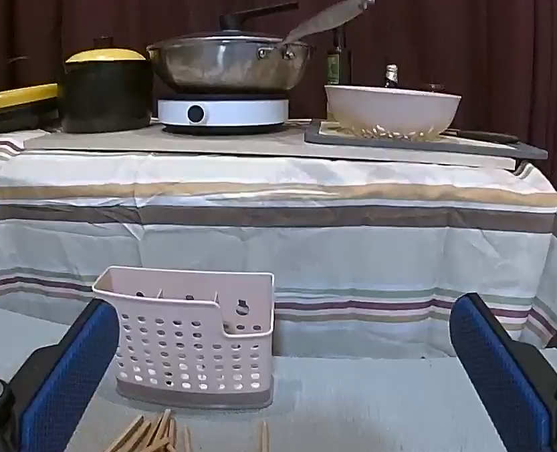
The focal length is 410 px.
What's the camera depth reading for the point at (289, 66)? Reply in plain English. Its depth is about 0.664 m.
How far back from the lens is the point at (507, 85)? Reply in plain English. I'd estimate 0.841 m.
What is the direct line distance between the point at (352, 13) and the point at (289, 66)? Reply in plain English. That's roughly 0.217 m.
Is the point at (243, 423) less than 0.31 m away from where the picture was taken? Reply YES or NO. NO.
